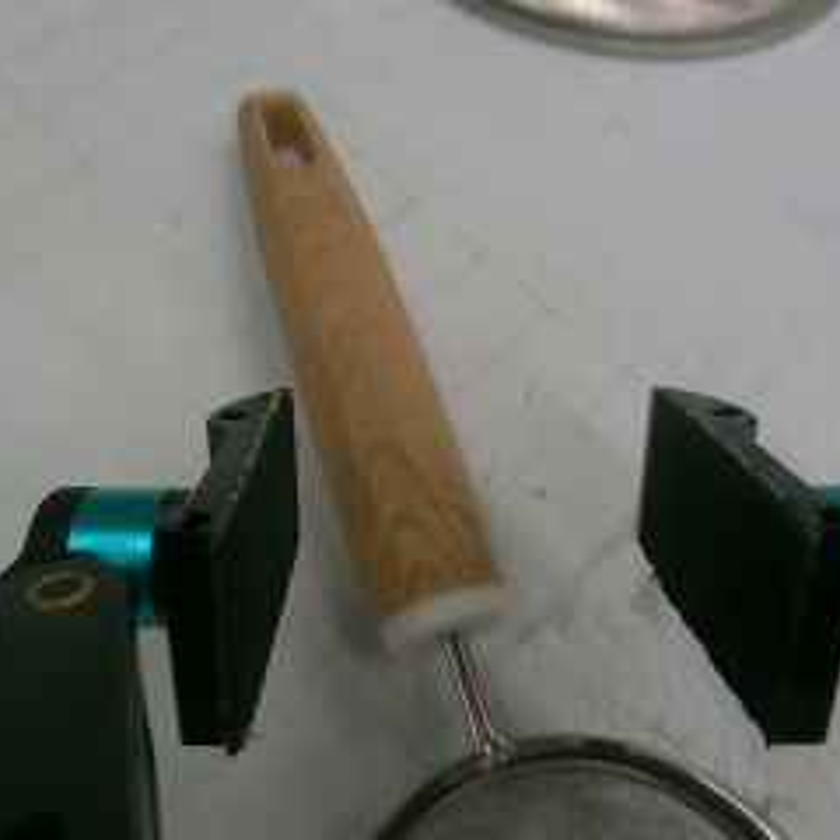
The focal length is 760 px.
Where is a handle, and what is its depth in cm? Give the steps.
Pixel: (369, 393)
Opposite edges: (300, 382), (416, 344)
Apparent span = √((416 - 300)² + (382 - 344)²) = 122 px
Actual span ≈ 2.1 cm
Distance from the camera = focal length × actual span / apparent span = 760 × 2.1 / 122 = 13.1 cm
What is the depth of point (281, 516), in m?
0.091
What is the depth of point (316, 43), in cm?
19.0
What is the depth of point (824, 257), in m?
0.163
